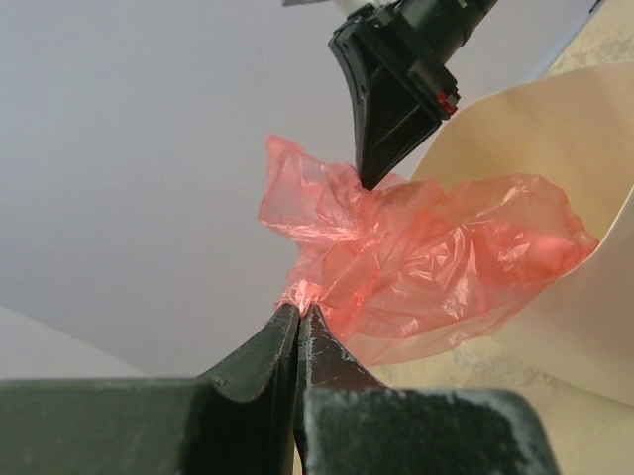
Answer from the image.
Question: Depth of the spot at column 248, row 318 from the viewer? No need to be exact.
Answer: It's about 77 centimeters away.

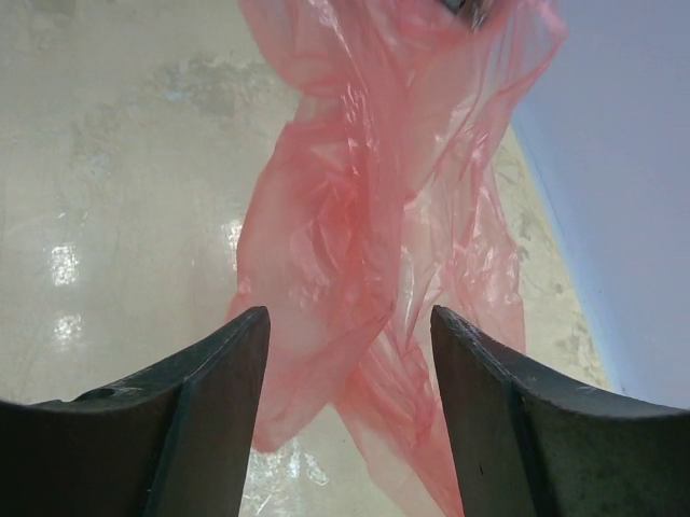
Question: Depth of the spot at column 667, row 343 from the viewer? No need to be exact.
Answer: It's about 48 centimeters away.

